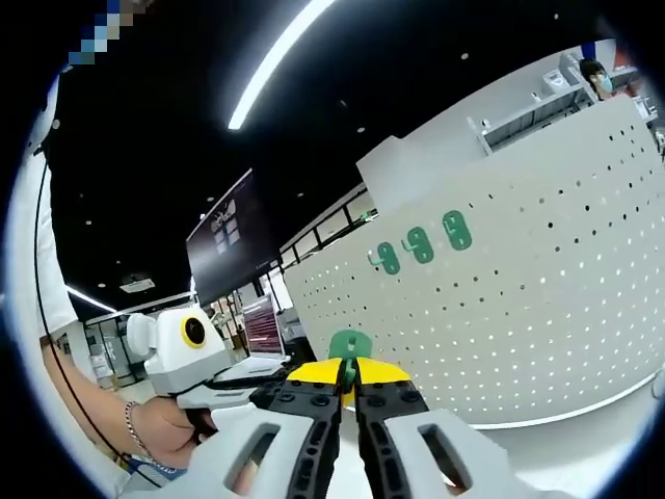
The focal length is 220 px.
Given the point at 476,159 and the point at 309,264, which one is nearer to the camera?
the point at 309,264

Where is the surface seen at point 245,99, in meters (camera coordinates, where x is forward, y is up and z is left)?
(1.263, 1.221, 0.774)

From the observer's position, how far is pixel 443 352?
25.8 cm

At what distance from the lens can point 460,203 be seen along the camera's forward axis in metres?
0.21

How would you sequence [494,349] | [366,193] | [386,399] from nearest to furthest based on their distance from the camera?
[386,399] → [494,349] → [366,193]

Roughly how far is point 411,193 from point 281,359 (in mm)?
2525

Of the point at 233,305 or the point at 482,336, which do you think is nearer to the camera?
the point at 482,336

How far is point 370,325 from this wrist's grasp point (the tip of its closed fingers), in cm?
22.4

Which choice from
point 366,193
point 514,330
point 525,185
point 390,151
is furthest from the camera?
point 366,193

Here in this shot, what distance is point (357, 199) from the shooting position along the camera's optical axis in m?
3.86

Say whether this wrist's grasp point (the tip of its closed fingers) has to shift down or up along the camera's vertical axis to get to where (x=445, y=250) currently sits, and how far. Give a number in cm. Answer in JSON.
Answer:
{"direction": "up", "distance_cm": 6.2}

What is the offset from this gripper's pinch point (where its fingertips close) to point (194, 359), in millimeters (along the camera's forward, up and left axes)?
(0, -25, 128)

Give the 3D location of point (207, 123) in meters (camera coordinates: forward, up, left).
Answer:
(1.560, 1.311, 1.360)

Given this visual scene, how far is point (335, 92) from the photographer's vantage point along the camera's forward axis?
6.158 ft

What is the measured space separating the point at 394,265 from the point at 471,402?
0.802 feet

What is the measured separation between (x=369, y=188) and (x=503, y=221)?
9.810 ft

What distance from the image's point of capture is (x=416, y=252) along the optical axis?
0.865ft

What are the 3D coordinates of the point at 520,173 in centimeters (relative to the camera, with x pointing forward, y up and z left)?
(15.8, 8.4, -17.7)

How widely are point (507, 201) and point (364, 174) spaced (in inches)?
121.36

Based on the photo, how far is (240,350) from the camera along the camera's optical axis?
4.05m

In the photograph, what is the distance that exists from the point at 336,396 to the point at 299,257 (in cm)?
515.4

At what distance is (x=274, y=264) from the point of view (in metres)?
0.64

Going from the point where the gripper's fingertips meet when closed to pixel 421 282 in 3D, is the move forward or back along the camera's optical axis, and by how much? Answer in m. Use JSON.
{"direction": "forward", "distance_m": 0.139}

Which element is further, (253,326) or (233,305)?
(233,305)

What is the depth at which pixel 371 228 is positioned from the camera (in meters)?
0.30

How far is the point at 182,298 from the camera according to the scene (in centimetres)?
432.4

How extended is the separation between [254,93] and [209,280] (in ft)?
4.67
